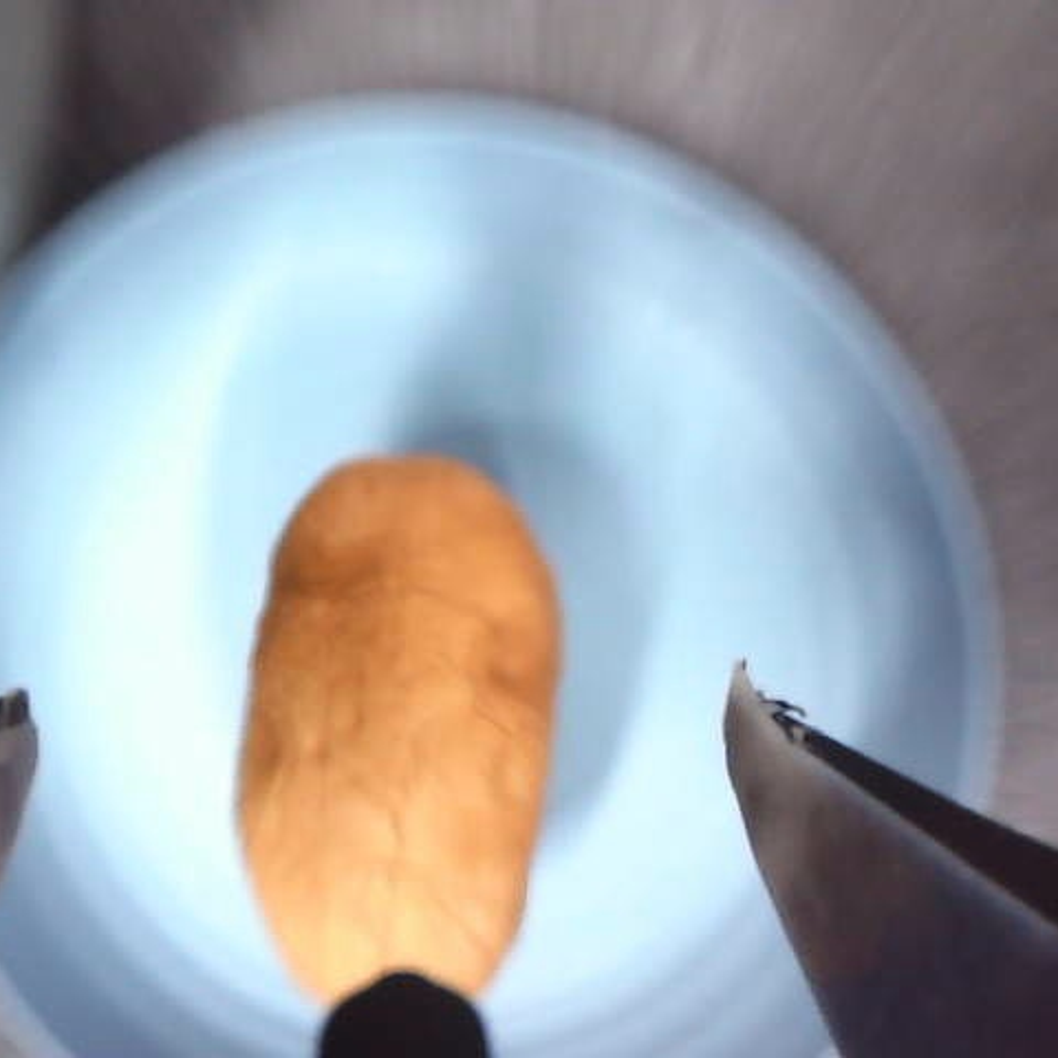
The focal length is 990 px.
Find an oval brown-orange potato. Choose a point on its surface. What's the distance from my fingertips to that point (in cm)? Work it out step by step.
Where the fingertips would meet: pixel (386, 717), depth ≈ 13.4 cm
Oval brown-orange potato: pixel (406, 660), depth ≈ 15.1 cm
Ahead = object depth − fingertip depth = 15.1 − 13.4 = 1.7 cm
Right of the fingertips ≈ 0.3 cm
Down from the fingertips ≈ -0.5 cm
Straight-line distance = √(ahead² + right² + down²) = √(1.7² + 0.3² + (-0.5)²) = 1.8 cm
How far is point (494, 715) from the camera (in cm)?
15.0
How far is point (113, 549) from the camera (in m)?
0.211
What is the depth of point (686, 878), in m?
0.200
